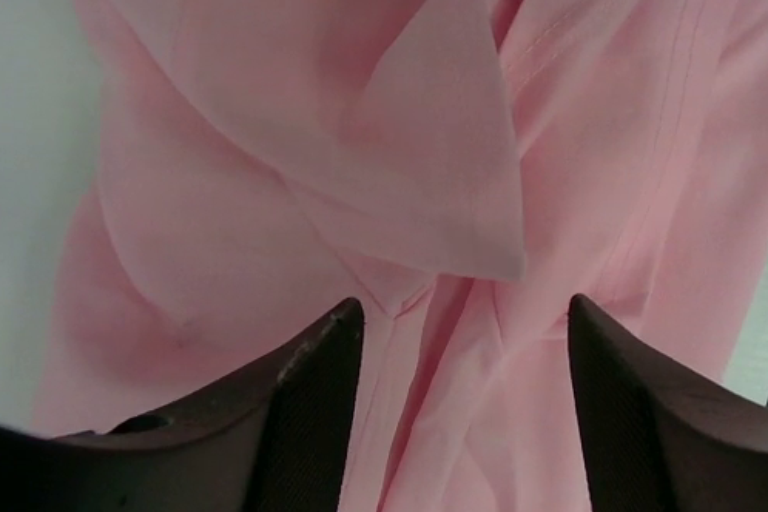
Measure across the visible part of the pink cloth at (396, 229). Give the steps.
Actual size ≈ 24.4 cm
Endpoints: (76, 215), (766, 247)
Size in pixels = √((766 - 76)² + (247 - 215)²) = 691 px
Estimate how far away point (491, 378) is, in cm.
21.9
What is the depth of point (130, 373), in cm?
20.4
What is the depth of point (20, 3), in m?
0.183
